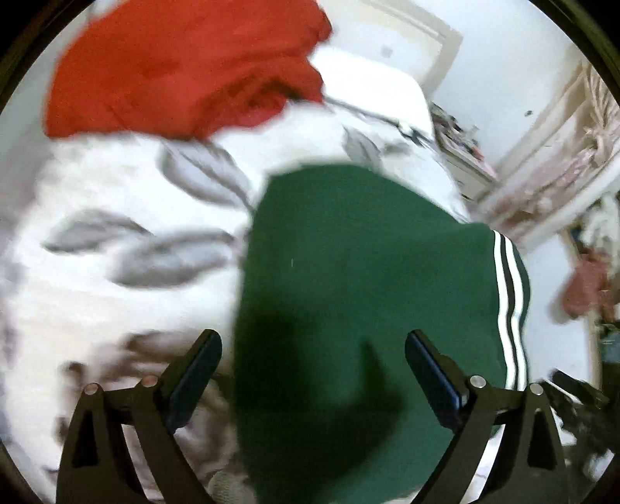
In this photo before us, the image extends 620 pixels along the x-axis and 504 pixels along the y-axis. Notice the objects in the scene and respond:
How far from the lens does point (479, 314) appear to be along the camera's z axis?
0.537 ft

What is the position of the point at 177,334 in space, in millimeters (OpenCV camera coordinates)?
(-165, 87, 248)

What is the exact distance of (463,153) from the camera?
87.7 cm

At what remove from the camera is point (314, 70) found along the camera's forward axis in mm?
488

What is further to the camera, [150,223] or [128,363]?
[150,223]

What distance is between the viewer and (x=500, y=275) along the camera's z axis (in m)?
0.172

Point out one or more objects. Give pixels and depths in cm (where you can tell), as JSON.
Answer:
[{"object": "bed", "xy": [116, 194], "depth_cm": 29.2}, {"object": "red garment", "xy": [182, 66]}, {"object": "green garment", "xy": [349, 291]}]

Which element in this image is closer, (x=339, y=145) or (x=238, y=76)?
(x=238, y=76)

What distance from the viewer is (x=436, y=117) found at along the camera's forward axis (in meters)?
0.844

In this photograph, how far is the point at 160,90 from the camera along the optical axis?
0.988 ft

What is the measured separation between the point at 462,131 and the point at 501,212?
49.2 cm

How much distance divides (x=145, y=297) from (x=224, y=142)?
33.5cm

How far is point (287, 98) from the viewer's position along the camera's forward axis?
1.656 feet

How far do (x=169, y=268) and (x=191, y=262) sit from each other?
0.110ft

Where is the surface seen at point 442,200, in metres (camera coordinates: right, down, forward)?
(0.363, -0.176, 0.572)

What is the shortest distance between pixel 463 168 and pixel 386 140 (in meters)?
0.627

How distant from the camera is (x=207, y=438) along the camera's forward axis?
0.200 metres

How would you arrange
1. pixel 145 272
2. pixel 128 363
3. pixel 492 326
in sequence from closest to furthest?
pixel 492 326
pixel 128 363
pixel 145 272
